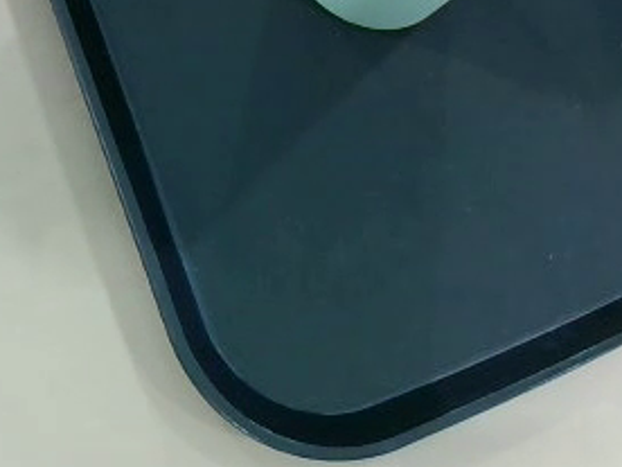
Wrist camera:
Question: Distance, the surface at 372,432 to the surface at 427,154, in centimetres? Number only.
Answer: 10.1

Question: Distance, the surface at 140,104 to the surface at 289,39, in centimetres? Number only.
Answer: 6.0

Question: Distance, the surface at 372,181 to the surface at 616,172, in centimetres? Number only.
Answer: 11.1

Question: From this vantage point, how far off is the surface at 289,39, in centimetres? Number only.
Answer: 29.0

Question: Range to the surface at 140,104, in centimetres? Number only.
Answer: 27.1

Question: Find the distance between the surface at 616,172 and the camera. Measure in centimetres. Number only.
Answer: 32.4

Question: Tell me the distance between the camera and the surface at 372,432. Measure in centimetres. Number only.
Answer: 27.0

